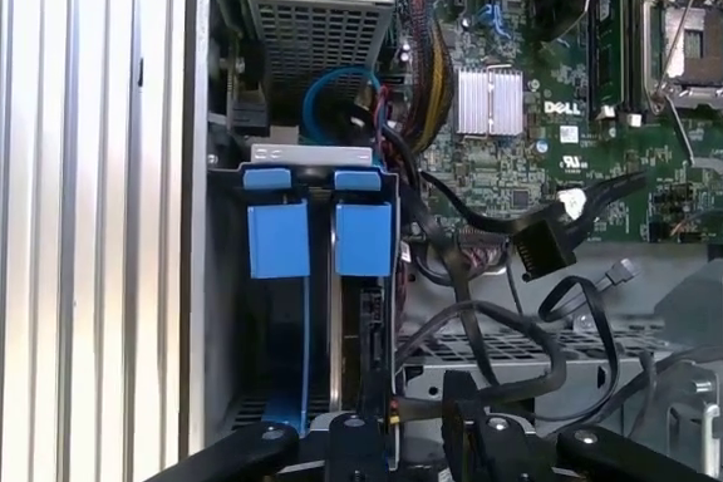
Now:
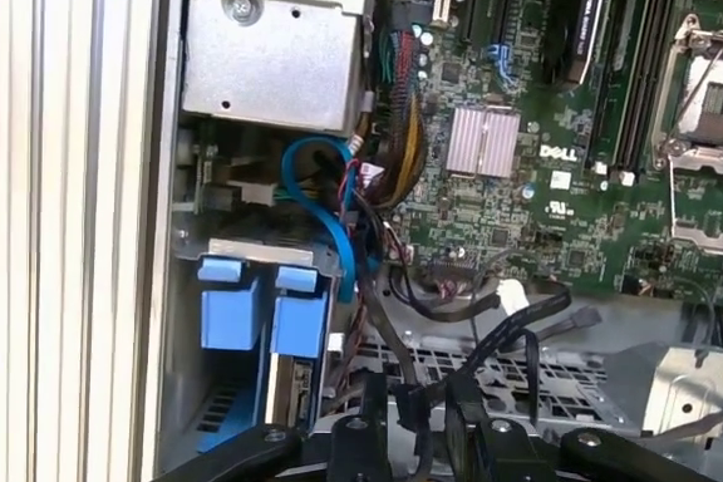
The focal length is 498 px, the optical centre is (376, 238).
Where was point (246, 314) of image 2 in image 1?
[301, 229]
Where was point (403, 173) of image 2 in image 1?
[432, 107]
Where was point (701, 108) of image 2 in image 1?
[683, 53]
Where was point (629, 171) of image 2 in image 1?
[634, 113]
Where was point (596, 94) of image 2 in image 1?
[586, 49]
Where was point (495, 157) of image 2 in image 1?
[504, 115]
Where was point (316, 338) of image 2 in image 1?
[387, 249]
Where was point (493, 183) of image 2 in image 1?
[505, 144]
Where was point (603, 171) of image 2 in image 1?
[611, 114]
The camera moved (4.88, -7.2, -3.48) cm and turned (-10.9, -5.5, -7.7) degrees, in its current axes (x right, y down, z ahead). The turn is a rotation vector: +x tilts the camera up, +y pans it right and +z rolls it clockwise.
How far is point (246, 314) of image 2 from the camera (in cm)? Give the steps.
In image 1: (301, 229)
Lens distortion: small
Corrected for the turn = (301, 229) rotated by (10.9, 5.5, 7.7) degrees = (356, 127)
Parallax in y = 127 - 314 = -187 px
Pixels from centre = 127 - 238 = -111 px
Depth = (focal length × move down - pixels from centre × move ahead) / parallax = (498 × (-7.2) - (-111) × (-3.48)) / (-187) = (-3585.6 - 386.28) / (-187) = -3971.88 / (-187) = 21.2 cm
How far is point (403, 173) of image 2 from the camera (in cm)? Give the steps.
In image 1: (432, 107)
Lens distortion: small
Corrected for the turn = (432, 107) rotated by (10.9, 5.5, 7.7) degrees = (512, 9)
Parallax in y = 9 - 173 = -164 px
Pixels from centre = 9 - 238 = -229 px
Depth = (focal length × move down - pixels from centre × move ahead) / parallax = (498 × (-7.2) - (-229) × (-3.48)) / (-164) = (-3585.6 - 796.92) / (-164) = -4382.52 / (-164) = 26.7 cm
